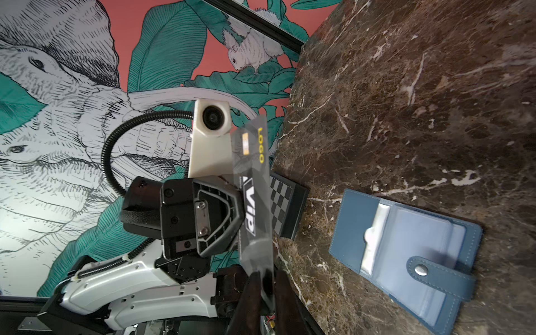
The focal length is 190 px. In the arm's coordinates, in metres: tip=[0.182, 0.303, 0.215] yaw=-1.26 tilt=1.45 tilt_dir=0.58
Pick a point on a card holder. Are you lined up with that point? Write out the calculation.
Card holder: at (393, 241)
Going straight down, the gripper lands at: (486, 317)
Offset right in the picture ≈ -0.036 m
Offset up in the picture ≈ 0.078 m
Picture right, in the arm's axes = (cos(yaw), sin(yaw)) = (cos(-1.26), sin(-1.26)) = (0.306, -0.952)
Picture up, in the arm's axes = (-sin(yaw), cos(yaw)) = (0.952, 0.306)
Move = offset right × picture right + offset up × picture up = -0.036 × (0.306, -0.952) + 0.078 × (0.952, 0.306) = (0.063, 0.058) m
Goal = tip + move = (0.182, 0.303) + (0.063, 0.058) = (0.245, 0.361) m
Length of the move = √(0.063² + 0.058²) = 0.086 m
Lined up (within 0.02 m)? 0.086 ≥ 0.02, so no
